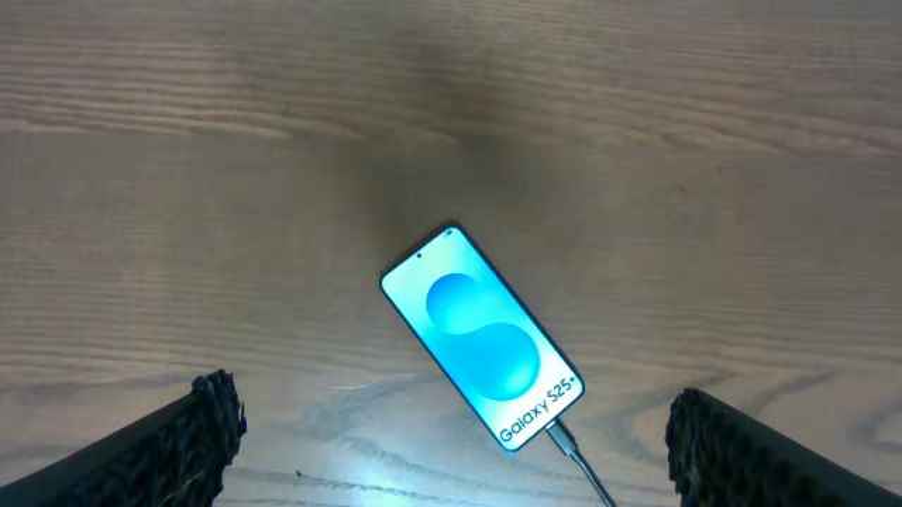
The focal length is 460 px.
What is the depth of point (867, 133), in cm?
38.5
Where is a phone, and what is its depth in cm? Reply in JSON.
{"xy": [512, 373], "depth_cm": 32.8}
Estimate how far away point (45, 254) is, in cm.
33.6
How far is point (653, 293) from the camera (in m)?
0.352
